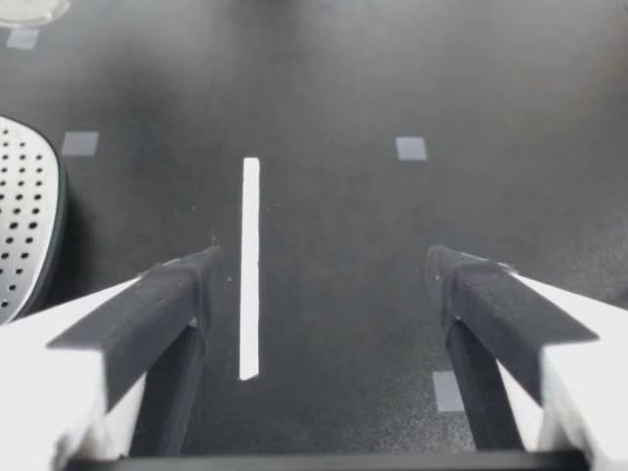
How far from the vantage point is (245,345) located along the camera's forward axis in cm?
33.4

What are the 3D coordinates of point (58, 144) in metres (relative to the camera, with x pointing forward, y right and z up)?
(0.391, -0.172, 0.055)

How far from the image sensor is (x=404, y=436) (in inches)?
12.47

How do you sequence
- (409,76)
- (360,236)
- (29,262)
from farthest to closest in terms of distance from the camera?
(409,76), (360,236), (29,262)

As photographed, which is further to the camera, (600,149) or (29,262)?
(600,149)

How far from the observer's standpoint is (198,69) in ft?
1.43

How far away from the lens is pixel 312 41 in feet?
1.51

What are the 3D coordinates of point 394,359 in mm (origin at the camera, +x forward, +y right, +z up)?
(338, 33, -69)

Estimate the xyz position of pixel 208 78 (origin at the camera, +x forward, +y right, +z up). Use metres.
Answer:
(0.432, -0.086, 0.106)

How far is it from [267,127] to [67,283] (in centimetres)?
15.8

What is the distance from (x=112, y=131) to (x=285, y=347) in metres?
0.18

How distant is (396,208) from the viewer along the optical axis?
390 millimetres

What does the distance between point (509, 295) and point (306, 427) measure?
0.25 metres

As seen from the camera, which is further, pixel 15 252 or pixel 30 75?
pixel 30 75

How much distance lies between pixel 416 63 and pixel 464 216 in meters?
0.14

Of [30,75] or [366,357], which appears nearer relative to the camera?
[366,357]

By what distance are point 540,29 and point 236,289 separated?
0.32 metres

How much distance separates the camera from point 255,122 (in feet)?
1.36

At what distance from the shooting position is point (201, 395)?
318mm

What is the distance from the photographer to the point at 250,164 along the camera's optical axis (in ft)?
1.30

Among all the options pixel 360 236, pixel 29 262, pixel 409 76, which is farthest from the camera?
pixel 409 76

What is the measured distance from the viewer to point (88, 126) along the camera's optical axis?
40.1 centimetres

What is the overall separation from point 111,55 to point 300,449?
0.976 feet
